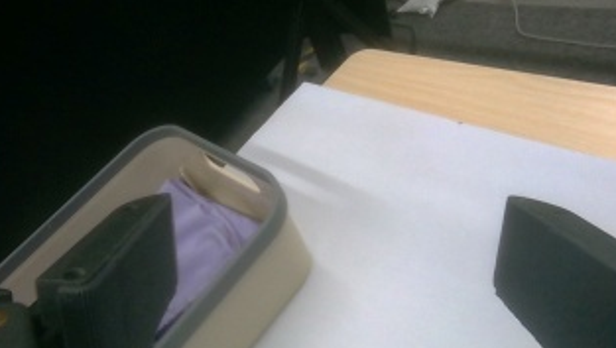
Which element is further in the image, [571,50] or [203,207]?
[571,50]

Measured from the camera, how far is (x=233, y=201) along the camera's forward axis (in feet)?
1.32

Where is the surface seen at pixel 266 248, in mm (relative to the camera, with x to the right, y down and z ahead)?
(-27, 50, 283)

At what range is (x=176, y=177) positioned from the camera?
0.42 m

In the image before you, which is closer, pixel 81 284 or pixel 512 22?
pixel 81 284

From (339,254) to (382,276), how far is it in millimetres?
41

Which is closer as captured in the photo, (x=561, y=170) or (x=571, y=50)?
(x=561, y=170)

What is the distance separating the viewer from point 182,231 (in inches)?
15.77

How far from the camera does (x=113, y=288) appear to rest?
0.07 m

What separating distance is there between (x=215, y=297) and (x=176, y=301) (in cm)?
11.9

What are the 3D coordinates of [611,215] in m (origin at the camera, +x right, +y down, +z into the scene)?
(0.205, 0.028, 0.292)

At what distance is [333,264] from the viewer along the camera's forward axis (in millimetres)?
341

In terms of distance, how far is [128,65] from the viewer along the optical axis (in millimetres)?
1026

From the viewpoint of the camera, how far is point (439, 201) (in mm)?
345

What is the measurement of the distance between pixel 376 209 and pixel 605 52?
4.197 feet

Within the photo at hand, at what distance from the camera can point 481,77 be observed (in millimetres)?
451

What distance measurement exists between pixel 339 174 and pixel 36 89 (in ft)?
2.57
